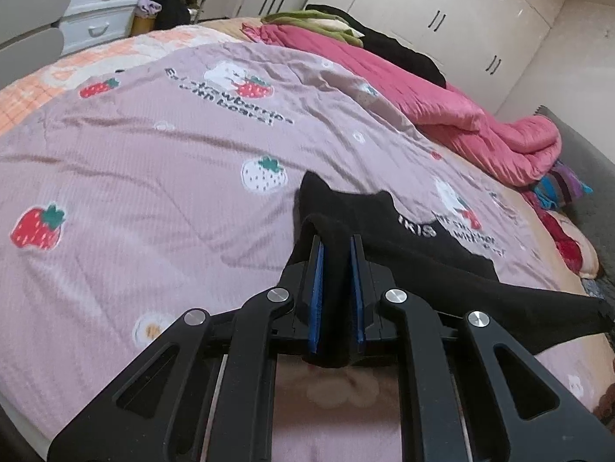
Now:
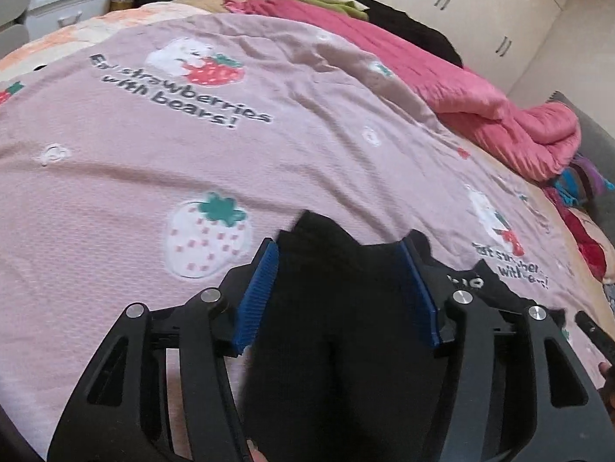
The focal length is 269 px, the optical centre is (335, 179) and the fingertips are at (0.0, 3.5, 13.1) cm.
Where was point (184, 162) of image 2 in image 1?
[246, 140]
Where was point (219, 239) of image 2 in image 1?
[271, 177]
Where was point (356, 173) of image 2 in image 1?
[346, 156]
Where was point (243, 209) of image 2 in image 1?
[282, 166]
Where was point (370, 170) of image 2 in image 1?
[356, 155]
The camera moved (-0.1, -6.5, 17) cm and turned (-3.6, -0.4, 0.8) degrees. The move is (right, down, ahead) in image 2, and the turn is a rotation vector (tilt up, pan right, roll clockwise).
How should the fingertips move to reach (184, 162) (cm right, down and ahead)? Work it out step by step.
Match in image 1: (246, 140)
Lens distortion: too large to triangulate
Estimated depth ≈ 19.7 cm
Right of the camera ≈ -12.5 cm
Down from the camera ≈ -1.4 cm
From the fingertips = (right, down, depth) - fingertips = (-12.5, -1.4, 19.7) - (0.0, 3.5, 13.1) = (-12.5, -4.9, 6.6) cm
Would closing now pinch that exact spot? no
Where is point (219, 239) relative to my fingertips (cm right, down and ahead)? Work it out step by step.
Match in image 1: (271, 177)
Lens distortion: too large to triangulate
Estimated depth ≈ 17.0 cm
Right of the camera ≈ -8.0 cm
Down from the camera ≈ 4.1 cm
From the fingertips = (right, down, depth) - fingertips = (-8.0, 4.1, 17.0) - (0.0, 3.5, 13.1) = (-8.0, 0.6, 3.9) cm
Would closing now pinch that exact spot? no
